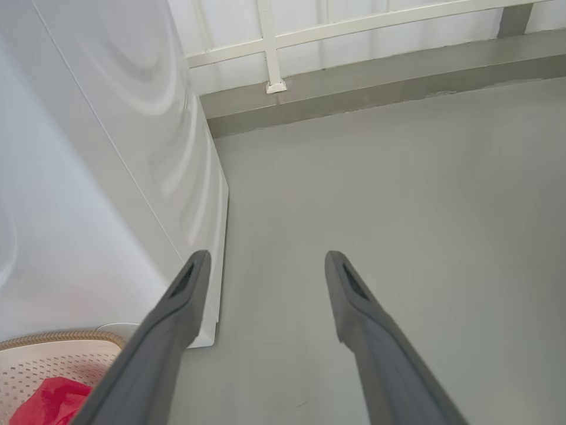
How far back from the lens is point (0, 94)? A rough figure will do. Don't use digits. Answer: Seventeen centimetres.
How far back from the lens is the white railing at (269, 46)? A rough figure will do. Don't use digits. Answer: Eighty-nine centimetres.
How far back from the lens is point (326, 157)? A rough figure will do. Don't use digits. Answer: Eighty centimetres.
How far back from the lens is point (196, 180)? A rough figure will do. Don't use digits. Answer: Forty-eight centimetres.
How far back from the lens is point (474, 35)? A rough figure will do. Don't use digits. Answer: One hundred seven centimetres.
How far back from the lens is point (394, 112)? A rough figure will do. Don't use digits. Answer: Ninety-one centimetres.
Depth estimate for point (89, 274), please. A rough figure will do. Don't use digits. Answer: Thirty centimetres.
